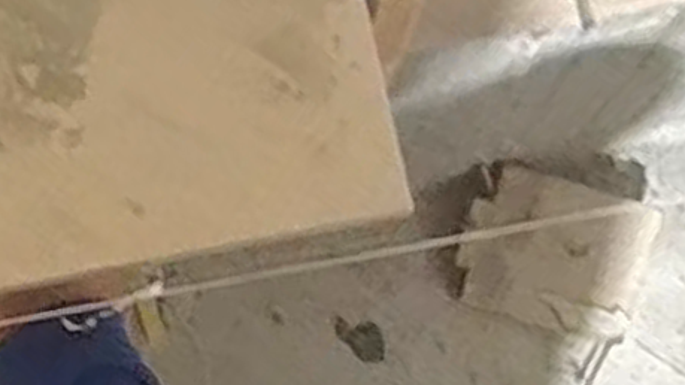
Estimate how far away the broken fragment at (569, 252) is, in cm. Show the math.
Edges: (465, 218), (644, 273)
Physical size ≈ 12.4 cm
Size in the image = √((644 - 465)² + (273 - 218)²) = 187 px
Focal length ≈ 1060 px
Depth = focal length × physical size / size in the image = 1060 × 12.4 / 187 = 70.3 cm
